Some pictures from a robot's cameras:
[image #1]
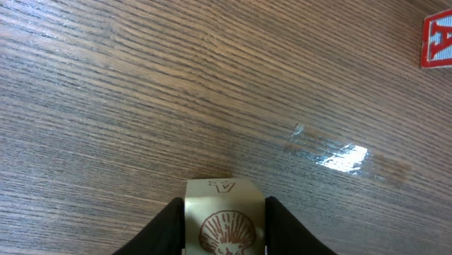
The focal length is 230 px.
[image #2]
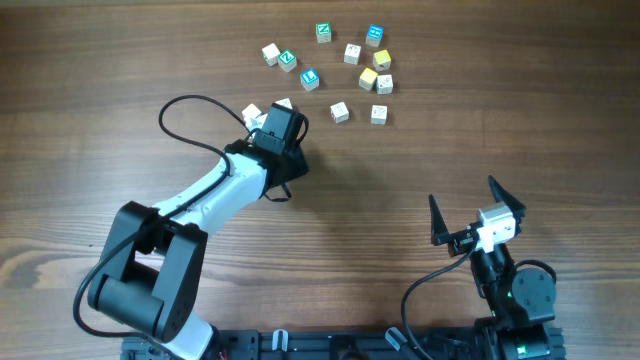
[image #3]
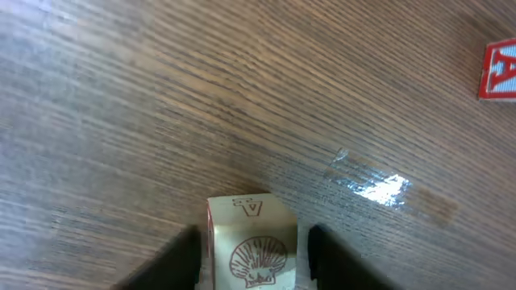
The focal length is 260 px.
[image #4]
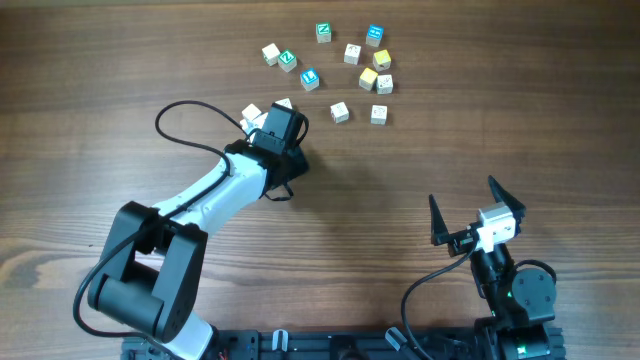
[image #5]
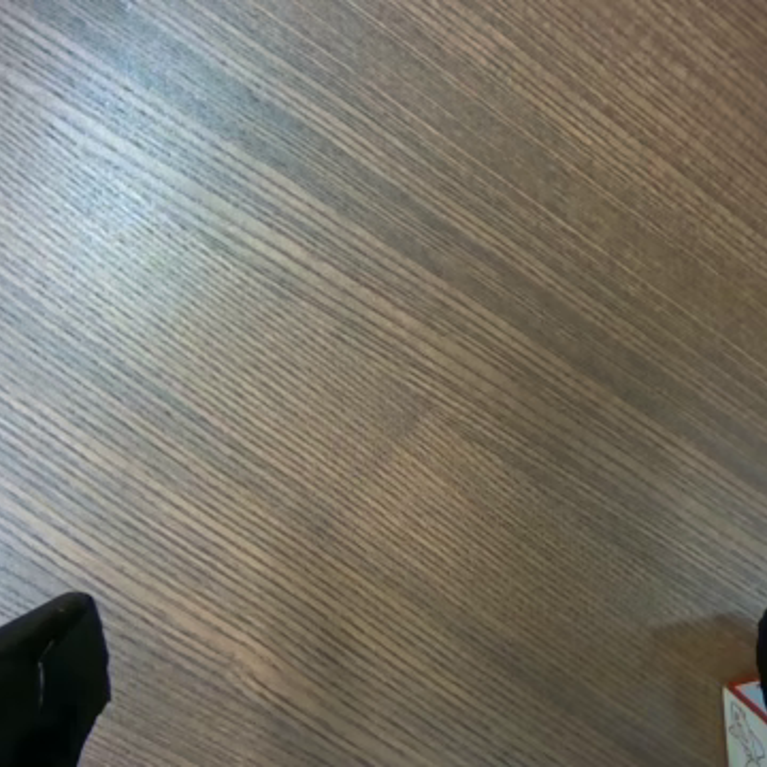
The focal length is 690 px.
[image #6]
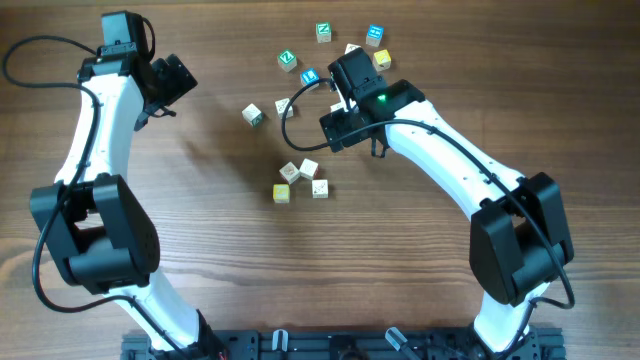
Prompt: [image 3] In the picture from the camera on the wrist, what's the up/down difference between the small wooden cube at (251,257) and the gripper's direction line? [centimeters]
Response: 0.2 cm down

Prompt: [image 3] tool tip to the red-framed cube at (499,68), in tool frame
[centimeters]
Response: 12.6 cm to the right; 4.9 cm up; 6.8 cm forward

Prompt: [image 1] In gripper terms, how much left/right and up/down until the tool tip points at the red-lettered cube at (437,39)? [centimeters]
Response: 12.0 cm to the right; 6.1 cm up

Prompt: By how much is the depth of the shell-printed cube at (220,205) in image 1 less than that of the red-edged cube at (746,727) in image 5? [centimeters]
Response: 12.8 cm

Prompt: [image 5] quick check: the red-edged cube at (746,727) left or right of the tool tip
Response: Right

